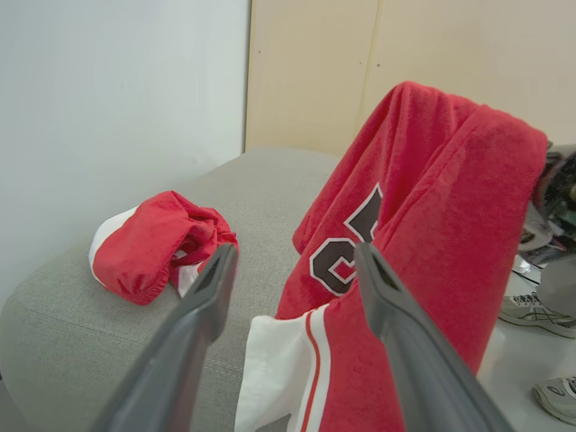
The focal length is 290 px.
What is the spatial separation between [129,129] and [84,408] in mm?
702

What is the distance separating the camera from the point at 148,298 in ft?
1.085

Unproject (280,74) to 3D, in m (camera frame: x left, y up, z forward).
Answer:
(0.033, 0.660, 1.382)

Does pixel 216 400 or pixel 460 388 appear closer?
pixel 460 388

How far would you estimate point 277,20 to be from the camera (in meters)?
1.294

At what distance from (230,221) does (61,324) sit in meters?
0.278

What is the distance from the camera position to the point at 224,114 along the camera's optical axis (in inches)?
53.16

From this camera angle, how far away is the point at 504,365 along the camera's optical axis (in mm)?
750

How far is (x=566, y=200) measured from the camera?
0.469 feet

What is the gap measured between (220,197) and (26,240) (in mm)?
417

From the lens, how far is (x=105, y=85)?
2.337 ft

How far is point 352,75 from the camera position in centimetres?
134.4

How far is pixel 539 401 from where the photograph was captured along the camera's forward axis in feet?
2.111

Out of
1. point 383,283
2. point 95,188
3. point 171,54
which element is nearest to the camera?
point 383,283

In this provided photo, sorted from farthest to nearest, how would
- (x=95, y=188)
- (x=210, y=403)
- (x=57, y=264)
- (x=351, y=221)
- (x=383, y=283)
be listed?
(x=95, y=188) → (x=57, y=264) → (x=210, y=403) → (x=351, y=221) → (x=383, y=283)

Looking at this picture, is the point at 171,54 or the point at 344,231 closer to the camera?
the point at 344,231

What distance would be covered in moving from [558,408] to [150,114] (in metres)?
1.287

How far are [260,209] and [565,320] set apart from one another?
38.65 inches

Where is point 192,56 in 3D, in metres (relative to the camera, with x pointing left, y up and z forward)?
(0.330, 0.556, 1.032)

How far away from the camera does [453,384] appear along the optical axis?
56 mm

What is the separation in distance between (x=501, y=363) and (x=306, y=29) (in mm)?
1421

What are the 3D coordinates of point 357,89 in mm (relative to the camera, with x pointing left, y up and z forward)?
(-323, 581, 1363)

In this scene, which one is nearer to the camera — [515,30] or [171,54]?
[171,54]
